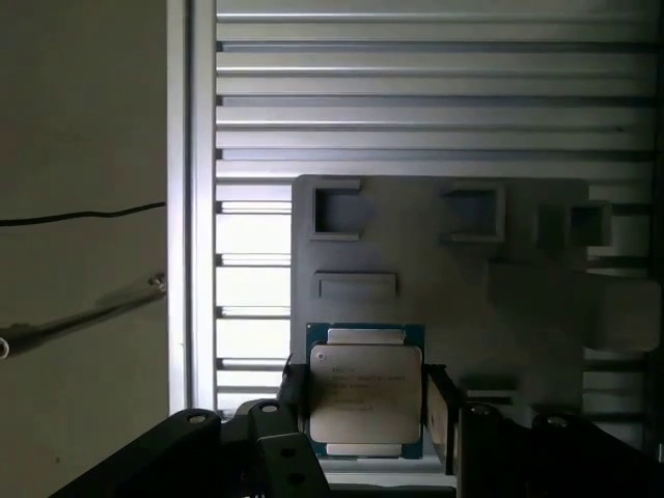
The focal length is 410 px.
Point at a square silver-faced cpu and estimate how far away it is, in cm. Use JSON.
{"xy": [365, 388], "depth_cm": 15.4}
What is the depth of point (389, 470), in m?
0.315
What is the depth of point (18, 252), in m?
1.136
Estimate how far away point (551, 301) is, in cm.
20.0
